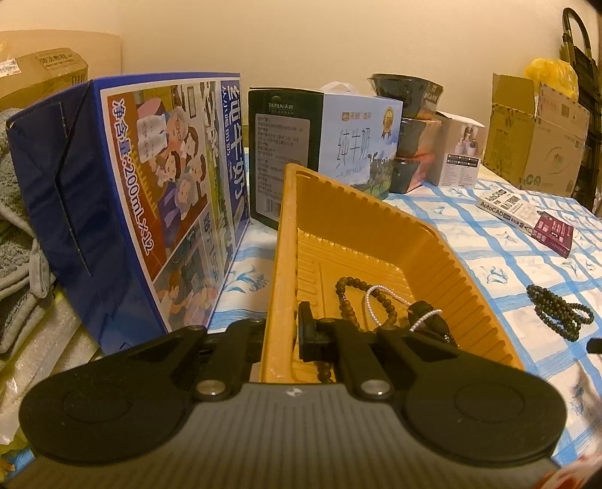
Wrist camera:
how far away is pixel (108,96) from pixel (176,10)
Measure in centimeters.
123.6 centimeters
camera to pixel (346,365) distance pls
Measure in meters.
0.070 meters
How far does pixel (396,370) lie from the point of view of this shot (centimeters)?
7.0 centimeters
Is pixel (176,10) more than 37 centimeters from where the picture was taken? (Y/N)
Y
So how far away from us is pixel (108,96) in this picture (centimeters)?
9.5 centimeters
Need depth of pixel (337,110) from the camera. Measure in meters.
0.307 meters
